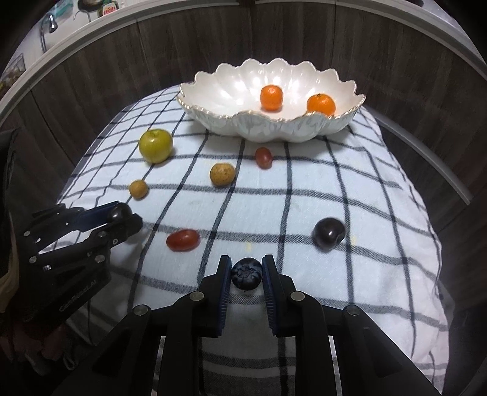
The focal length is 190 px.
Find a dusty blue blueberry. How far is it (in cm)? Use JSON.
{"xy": [246, 273], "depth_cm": 10.6}
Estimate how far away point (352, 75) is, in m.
0.381
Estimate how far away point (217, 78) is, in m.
0.299
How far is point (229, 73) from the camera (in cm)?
30.7
